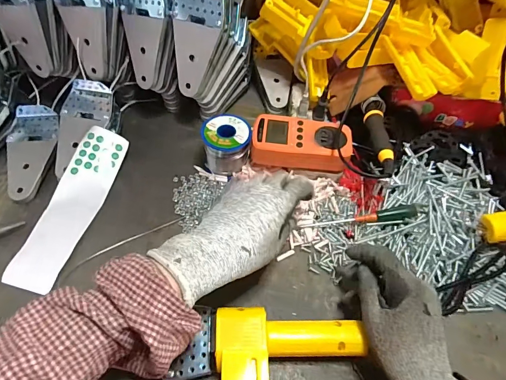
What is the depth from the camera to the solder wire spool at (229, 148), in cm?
47.8
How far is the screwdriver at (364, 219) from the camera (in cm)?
43.6
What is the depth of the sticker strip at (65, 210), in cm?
42.9
